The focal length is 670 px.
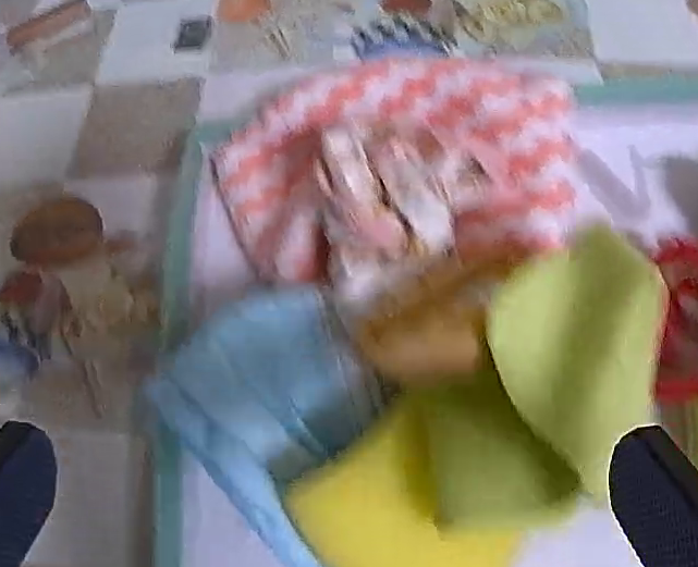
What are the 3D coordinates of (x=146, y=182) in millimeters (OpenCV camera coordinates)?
(-96, -47, 304)

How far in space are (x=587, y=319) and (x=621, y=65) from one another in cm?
19.5

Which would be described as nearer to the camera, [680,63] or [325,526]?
[325,526]

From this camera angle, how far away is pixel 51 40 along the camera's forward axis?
356 mm

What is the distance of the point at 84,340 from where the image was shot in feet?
0.90

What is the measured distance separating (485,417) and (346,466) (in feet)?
0.15

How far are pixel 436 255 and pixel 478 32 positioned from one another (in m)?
0.16

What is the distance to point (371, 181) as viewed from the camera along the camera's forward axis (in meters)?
0.22

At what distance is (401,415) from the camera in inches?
7.75

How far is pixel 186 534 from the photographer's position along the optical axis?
233mm

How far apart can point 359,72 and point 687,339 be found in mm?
164

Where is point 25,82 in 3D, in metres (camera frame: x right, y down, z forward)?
(-0.189, -0.115, 0.345)

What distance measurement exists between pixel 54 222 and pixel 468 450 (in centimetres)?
22.9

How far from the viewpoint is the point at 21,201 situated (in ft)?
1.02

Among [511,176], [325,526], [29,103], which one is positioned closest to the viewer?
[325,526]

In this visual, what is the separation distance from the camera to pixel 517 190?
235 millimetres

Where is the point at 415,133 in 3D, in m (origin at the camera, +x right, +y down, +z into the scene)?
(0.024, -0.053, 0.234)

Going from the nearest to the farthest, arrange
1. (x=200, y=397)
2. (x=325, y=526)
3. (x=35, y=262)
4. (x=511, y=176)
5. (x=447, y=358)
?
(x=447, y=358) < (x=325, y=526) < (x=200, y=397) < (x=511, y=176) < (x=35, y=262)

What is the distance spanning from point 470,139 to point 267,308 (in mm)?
91

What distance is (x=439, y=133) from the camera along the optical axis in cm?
23.0

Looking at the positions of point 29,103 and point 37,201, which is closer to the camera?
point 37,201

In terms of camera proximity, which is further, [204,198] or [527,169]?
[204,198]

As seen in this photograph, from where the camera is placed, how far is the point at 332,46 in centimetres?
32.4
